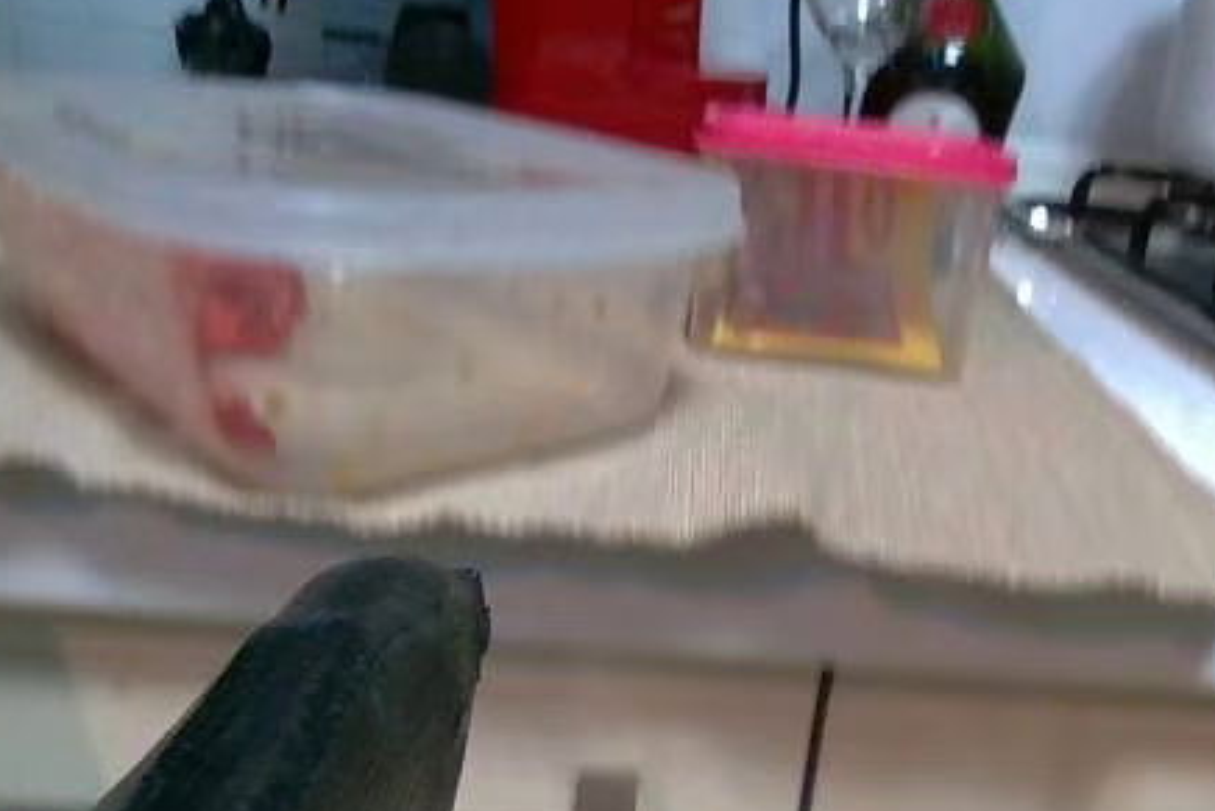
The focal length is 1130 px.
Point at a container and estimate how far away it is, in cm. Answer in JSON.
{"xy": [324, 266], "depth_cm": 20.0}
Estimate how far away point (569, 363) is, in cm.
24.3
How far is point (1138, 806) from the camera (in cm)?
28.9
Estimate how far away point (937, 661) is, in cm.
26.4
